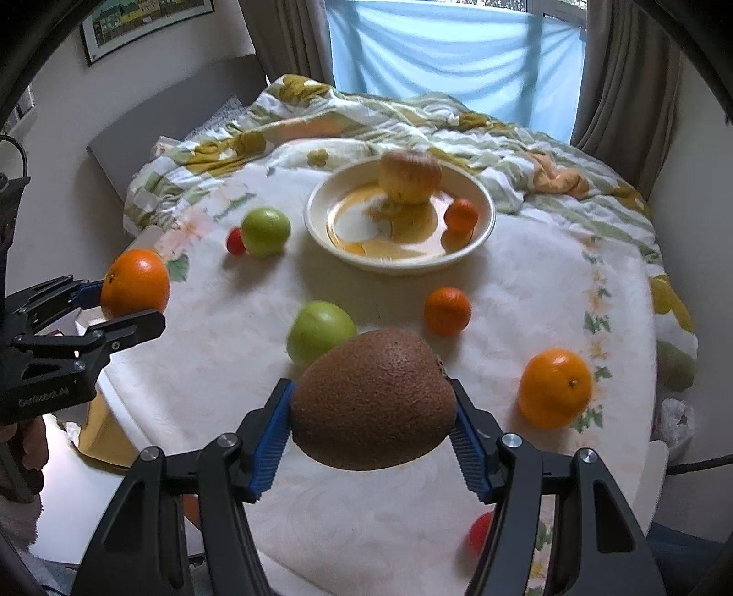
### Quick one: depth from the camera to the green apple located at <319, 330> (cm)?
around 18.4 cm

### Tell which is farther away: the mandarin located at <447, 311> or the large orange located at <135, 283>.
the mandarin

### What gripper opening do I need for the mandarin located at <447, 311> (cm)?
around 3.7 cm

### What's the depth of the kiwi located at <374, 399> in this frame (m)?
around 0.085 m

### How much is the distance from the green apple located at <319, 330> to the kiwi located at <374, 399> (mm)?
around 106 mm

